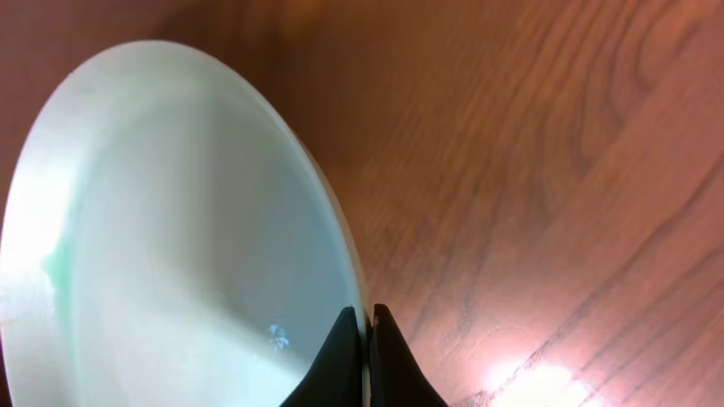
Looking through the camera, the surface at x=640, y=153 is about 18.8 centimetres away.
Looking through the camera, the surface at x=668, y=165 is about 18.7 centimetres away.
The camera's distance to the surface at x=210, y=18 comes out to 21.2 centimetres.
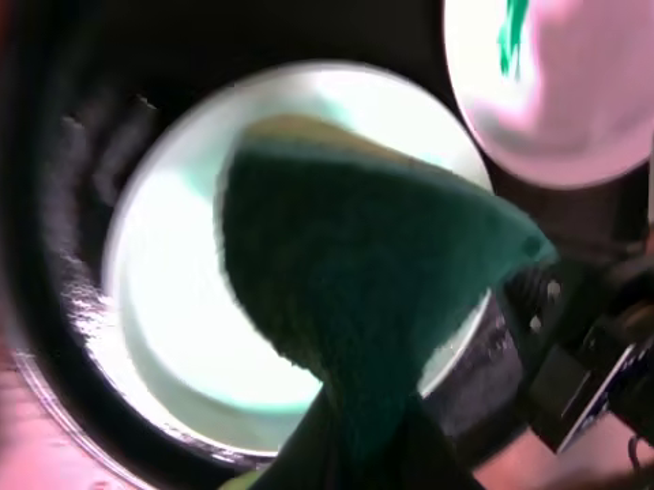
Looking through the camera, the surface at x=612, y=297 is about 15.6 centimetres away.
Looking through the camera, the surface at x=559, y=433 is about 15.8 centimetres away.
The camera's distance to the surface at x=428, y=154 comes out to 21.5 centimetres.
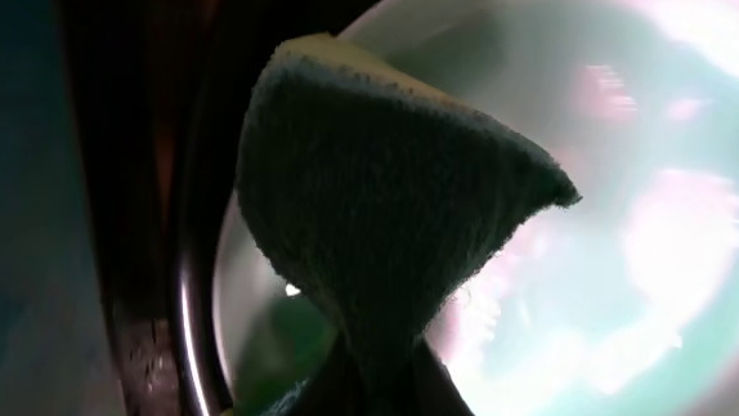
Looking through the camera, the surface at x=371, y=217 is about 8.0 centimetres away.
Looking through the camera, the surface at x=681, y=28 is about 10.8 centimetres away.
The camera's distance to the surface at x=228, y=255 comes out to 11.9 centimetres.
